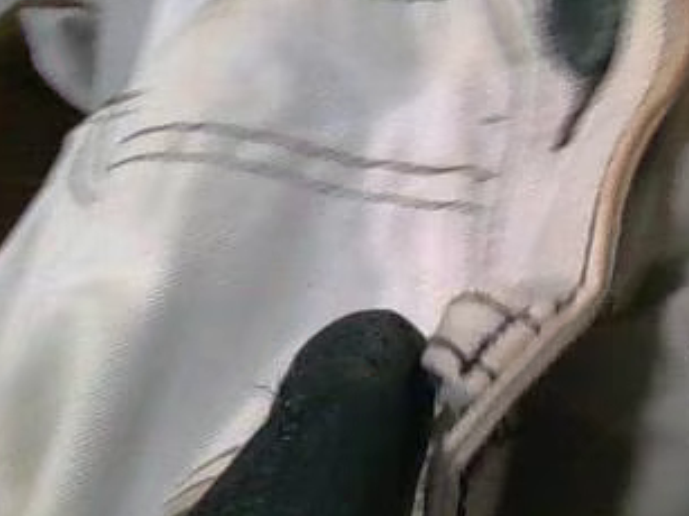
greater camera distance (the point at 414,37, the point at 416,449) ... point at 414,37
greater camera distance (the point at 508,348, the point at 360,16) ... point at 360,16
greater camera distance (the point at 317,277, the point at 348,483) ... point at 317,277
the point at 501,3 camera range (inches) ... 5.5
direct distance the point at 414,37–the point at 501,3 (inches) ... 0.8
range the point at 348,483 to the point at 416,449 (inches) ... 0.5
